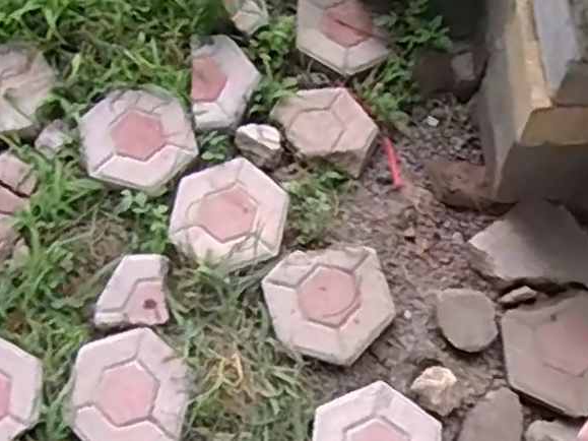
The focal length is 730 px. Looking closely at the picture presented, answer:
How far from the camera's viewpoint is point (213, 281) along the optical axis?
1212 millimetres

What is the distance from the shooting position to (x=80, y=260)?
1.27 meters

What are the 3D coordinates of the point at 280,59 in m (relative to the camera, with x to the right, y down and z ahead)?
(-0.026, -0.309, 1.397)

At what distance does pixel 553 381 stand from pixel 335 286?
1.220 ft

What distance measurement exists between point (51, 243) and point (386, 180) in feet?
2.00

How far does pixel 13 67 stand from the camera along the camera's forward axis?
1.35m

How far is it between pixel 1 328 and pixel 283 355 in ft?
1.56

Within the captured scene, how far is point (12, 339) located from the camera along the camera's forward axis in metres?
1.20

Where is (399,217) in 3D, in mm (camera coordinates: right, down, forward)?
(188, -5, 1306)

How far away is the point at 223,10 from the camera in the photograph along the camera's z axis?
1.38m

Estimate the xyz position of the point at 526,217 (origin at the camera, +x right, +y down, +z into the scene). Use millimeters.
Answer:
(391, -4, 1244)

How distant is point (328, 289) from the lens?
1.21 m

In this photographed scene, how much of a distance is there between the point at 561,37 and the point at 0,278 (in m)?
0.95

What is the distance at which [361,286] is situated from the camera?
3.971ft

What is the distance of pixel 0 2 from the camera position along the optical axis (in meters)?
1.32

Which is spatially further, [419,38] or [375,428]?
[419,38]

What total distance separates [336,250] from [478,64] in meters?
0.43

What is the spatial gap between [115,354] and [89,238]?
0.719 feet

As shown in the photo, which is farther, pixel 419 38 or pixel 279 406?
pixel 419 38

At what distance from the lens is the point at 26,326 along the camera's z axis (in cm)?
121.8
